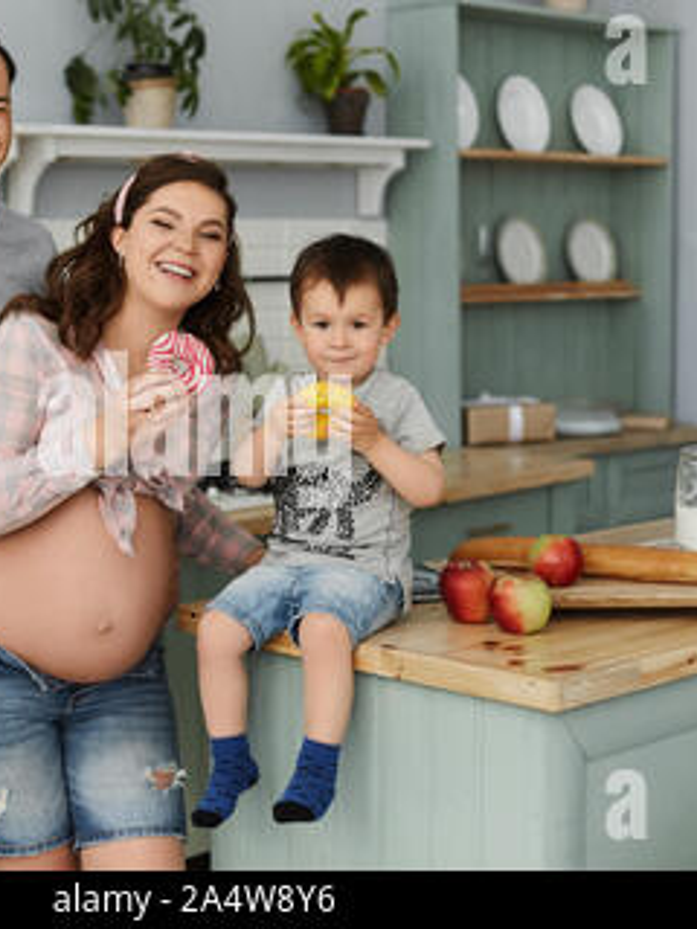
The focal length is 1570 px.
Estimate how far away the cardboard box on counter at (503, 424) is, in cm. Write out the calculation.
Edges: (462, 422), (557, 417)
Real span ≈ 29.3 cm
Apparent span = √((557 - 462)² + (422 - 417)²) = 95 px
Distance from the camera = focal length · real span / apparent span = 1570 · 29.3 / 95 = 484.2 cm
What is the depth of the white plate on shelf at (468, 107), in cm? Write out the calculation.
Edges: (462, 74), (464, 149)
Real span ≈ 23.2 cm
Apparent span = √((464 - 462)² + (149 - 74)²) = 75 px
Distance from the camera = focal length · real span / apparent span = 1570 · 23.2 / 75 = 485.7 cm
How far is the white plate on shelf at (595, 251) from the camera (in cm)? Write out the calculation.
Edges: (591, 218), (591, 283)
Real span ≈ 22.8 cm
Apparent span = 283 - 218 = 65 px
Distance from the camera = focal length · real span / apparent span = 1570 · 22.8 / 65 = 550.7 cm
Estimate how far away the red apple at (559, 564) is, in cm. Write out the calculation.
Edges: (527, 560), (583, 560)
Real span ≈ 8.2 cm
Apparent span = 583 - 527 = 56 px
Distance from the camera = focal length · real span / apparent span = 1570 · 8.2 / 56 = 229.9 cm
